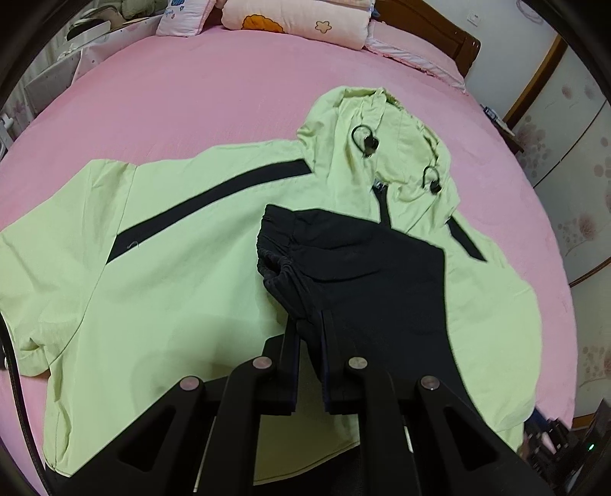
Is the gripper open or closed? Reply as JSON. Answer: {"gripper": "closed"}
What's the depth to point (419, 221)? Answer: About 23.6 centimeters.
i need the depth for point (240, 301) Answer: About 15.7 centimeters.
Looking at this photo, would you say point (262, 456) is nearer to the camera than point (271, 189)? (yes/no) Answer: Yes.
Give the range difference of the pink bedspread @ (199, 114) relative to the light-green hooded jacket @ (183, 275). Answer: About 11.4 centimeters.
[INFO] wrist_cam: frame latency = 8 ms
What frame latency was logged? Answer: The logged frame latency was 8 ms.
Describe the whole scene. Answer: A light-green hooded jacket with black trim lies on a bed with a pink cover, and a black gripper at the bottom pinches a dark piece of fabric on it. Pillows and bedding sit at the far end near a brown wooden headboard. Pale panels with a flower pattern stand on the right.
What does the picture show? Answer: A black gripper is holding dark fabric over a light-green hooded jacket laid out on a pink bed.
